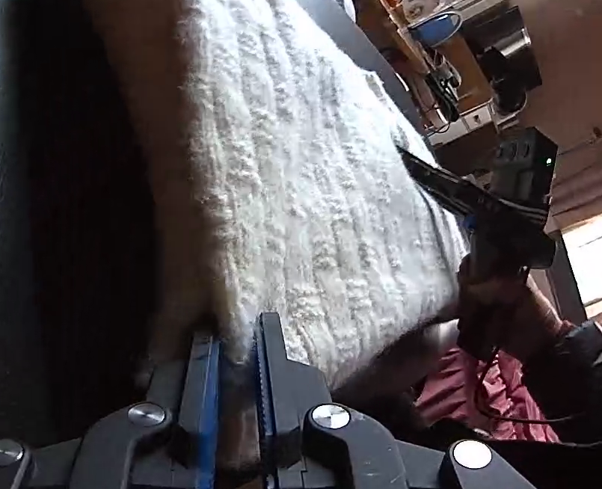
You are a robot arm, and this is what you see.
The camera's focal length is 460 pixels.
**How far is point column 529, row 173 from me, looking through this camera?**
Its depth is about 0.374 meters.

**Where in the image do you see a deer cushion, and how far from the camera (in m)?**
This photo doesn't show any deer cushion.

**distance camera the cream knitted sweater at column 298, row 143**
About 0.203 meters from the camera.

